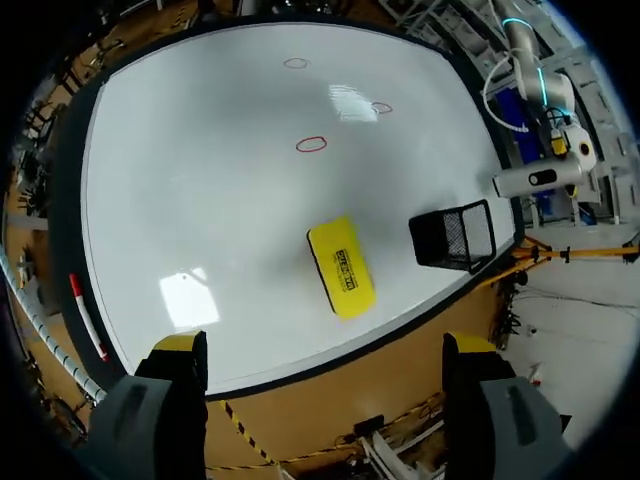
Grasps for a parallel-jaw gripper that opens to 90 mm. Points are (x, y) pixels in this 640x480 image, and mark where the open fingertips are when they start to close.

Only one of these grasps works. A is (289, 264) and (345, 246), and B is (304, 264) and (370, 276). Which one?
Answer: B

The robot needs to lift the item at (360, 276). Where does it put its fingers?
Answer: [[300, 268], [363, 239]]

